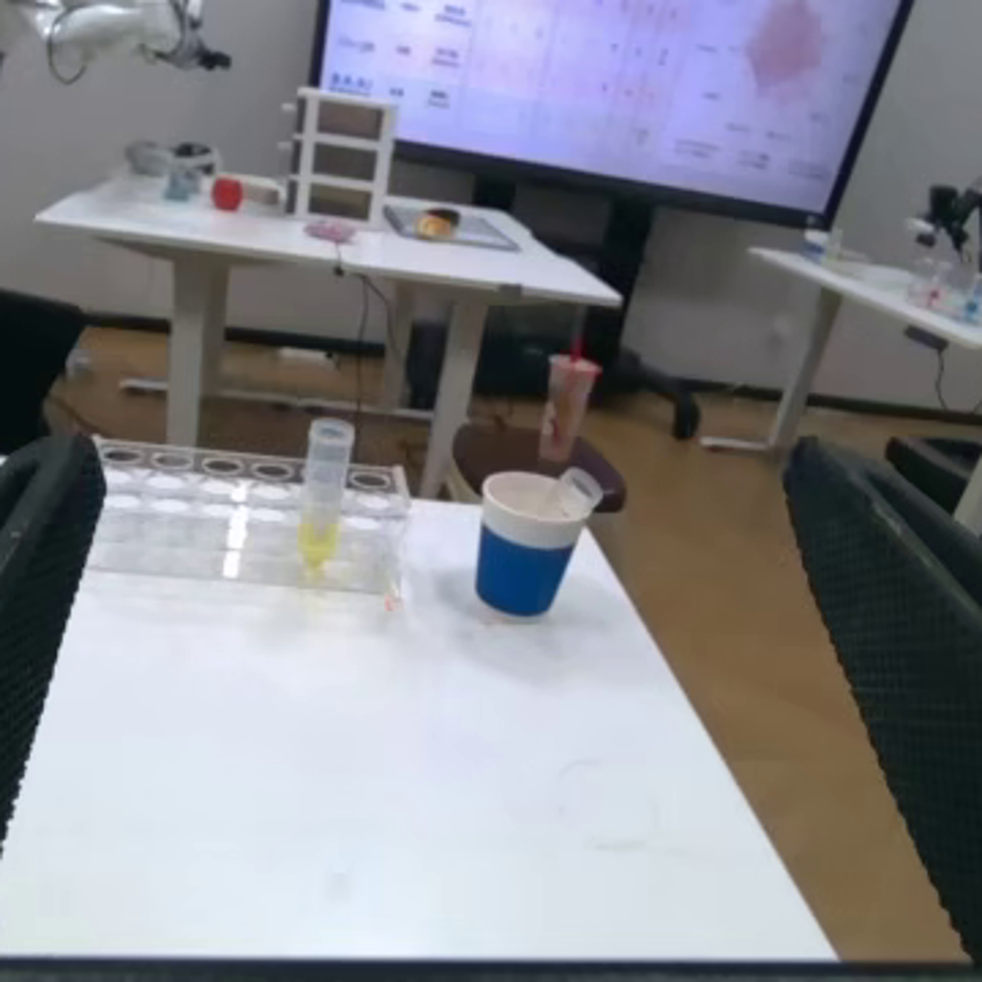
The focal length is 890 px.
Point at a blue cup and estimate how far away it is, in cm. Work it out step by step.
Pixel: (538, 508)
Opposite edges: (534, 613), (543, 475)
Size in pixels = √((543 - 534)² + (613 - 475)²) = 138 px
True size ≈ 10.3 cm
Depth = focal length × true size / size in pixels = 890 × 10.3 / 138 = 66.4 cm
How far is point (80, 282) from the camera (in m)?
3.436
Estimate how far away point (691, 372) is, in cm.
377.8
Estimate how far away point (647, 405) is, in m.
3.488
